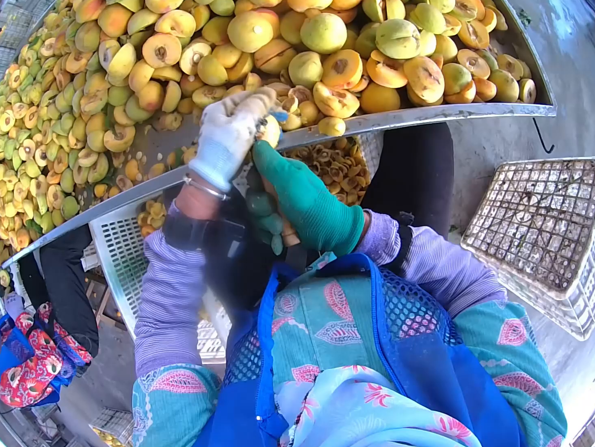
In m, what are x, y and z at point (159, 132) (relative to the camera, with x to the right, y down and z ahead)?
(-0.243, -0.165, 0.374)

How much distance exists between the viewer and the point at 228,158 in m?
0.23

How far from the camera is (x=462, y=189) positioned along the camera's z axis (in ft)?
2.28

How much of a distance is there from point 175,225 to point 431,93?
0.35 metres

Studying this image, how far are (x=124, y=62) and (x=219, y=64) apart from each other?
15.3 centimetres

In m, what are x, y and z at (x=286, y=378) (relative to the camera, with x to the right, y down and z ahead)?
(-0.008, 0.131, 0.182)

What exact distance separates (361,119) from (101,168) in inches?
18.53

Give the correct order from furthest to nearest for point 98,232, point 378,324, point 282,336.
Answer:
point 98,232 > point 282,336 > point 378,324

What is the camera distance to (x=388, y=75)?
0.855 ft

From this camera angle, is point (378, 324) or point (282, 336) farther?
point (282, 336)

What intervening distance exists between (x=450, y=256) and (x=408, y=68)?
9.46 inches

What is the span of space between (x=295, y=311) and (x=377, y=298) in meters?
0.09

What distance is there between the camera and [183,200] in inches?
9.50

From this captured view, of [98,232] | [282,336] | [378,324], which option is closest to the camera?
[378,324]

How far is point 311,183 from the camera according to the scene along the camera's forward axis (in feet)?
0.75

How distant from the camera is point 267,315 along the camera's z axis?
0.674ft

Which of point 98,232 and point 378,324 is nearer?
point 378,324

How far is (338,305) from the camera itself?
9.13 inches

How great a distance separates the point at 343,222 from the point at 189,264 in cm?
17.0

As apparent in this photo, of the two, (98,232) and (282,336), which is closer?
(282,336)

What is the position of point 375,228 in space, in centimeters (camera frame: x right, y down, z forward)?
(7.7, 0.5, 23.8)

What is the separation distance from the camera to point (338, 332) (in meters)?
0.21

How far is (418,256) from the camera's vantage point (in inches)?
9.65
